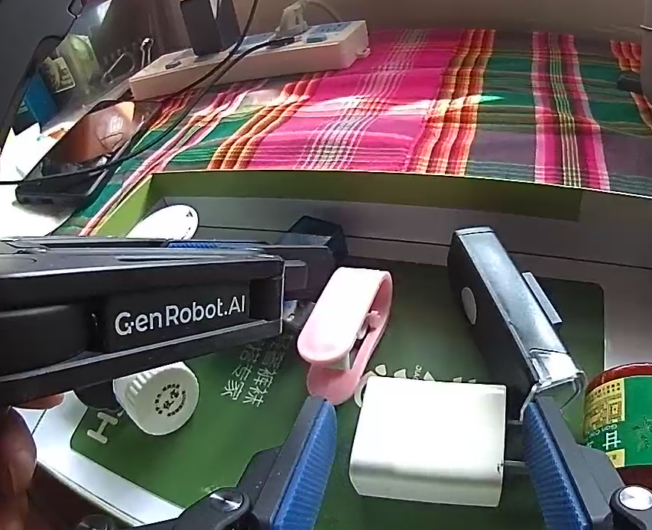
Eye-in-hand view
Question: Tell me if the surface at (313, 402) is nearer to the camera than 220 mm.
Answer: Yes.

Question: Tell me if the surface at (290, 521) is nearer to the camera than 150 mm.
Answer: Yes.

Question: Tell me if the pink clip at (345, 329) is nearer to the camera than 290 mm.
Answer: Yes.

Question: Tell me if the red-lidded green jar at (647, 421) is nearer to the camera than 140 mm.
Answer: Yes.

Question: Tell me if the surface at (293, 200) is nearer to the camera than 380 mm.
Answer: Yes.

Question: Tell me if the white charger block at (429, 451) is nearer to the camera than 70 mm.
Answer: No.

